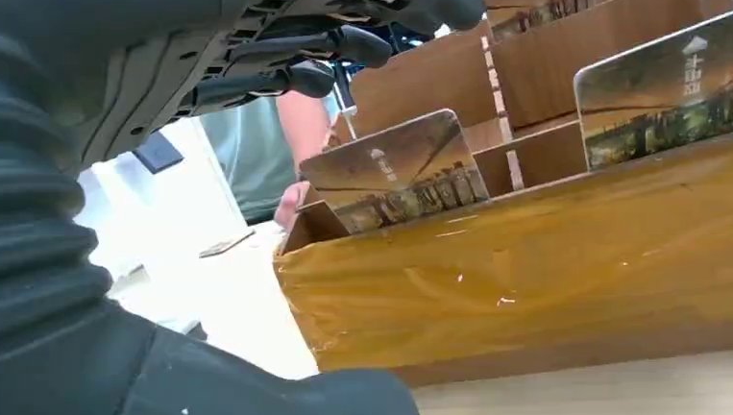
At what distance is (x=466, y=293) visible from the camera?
0.473ft

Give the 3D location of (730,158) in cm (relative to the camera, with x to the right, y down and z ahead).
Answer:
(10.1, -1.4, 10.8)

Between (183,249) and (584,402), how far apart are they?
0.631 metres

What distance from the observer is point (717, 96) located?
4.03 inches

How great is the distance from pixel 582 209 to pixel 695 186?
30mm

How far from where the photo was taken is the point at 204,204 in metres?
0.707

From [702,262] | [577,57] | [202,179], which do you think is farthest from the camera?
[202,179]

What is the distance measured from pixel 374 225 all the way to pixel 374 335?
45 mm

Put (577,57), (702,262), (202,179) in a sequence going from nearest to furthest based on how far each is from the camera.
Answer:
(702,262) → (577,57) → (202,179)

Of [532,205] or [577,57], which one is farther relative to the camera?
[577,57]

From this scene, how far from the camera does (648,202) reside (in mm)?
117

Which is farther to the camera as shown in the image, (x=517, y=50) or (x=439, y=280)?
(x=517, y=50)

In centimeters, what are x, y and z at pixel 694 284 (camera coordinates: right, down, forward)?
(10.2, 2.4, 12.2)

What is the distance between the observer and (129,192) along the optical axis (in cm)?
60.1

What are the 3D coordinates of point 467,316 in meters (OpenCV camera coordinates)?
(0.037, 0.039, 0.147)

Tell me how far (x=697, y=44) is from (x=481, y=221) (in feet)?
0.236

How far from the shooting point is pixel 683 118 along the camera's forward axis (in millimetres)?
108

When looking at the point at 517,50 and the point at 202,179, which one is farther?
the point at 202,179

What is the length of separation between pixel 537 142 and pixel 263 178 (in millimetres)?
919

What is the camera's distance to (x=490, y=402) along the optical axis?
147mm

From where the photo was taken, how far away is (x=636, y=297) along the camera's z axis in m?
0.128

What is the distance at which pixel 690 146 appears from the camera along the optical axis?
0.112 m

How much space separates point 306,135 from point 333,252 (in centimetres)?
58.9
